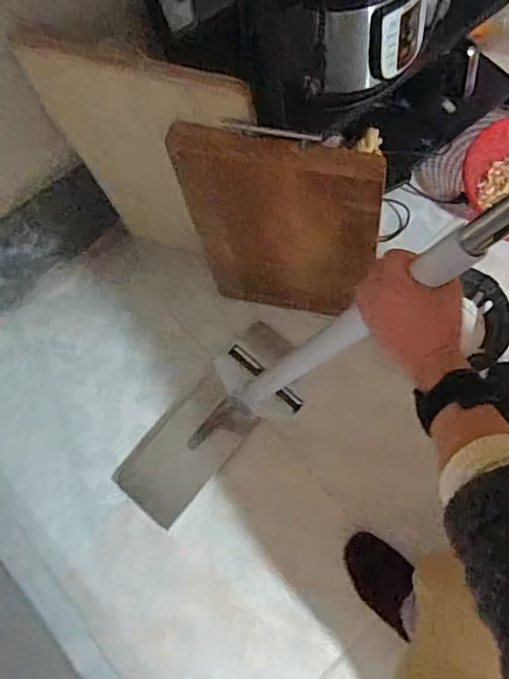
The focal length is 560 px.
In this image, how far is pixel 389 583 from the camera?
3.406ft

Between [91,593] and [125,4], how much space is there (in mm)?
1047

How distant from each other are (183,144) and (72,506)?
2.511 feet

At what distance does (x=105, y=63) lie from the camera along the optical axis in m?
0.815

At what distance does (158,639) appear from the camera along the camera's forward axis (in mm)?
1084

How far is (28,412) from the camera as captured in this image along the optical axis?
128.7 cm

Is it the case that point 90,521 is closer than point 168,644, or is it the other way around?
point 168,644

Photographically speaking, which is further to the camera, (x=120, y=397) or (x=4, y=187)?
(x=120, y=397)

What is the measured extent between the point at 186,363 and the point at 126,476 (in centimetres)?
25.5

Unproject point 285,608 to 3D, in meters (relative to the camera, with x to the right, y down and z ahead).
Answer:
(0.071, 0.498, 1.082)

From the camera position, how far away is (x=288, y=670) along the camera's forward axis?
1.046 m

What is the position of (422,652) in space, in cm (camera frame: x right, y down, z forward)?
(23.9, 42.9, 77.1)

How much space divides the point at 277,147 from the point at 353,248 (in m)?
0.262

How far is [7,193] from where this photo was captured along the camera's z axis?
1068mm

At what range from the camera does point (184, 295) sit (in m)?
1.301

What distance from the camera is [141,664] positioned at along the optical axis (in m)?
1.072

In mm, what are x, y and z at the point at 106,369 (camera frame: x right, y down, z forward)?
(-298, 56, 1271)

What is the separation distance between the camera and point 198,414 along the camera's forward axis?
120.9 cm

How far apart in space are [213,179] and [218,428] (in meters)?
0.529

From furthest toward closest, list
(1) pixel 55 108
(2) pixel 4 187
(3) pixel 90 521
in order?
1. (3) pixel 90 521
2. (2) pixel 4 187
3. (1) pixel 55 108

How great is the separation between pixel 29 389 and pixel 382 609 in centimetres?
84.8

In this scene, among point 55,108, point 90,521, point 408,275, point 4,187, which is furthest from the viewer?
point 90,521
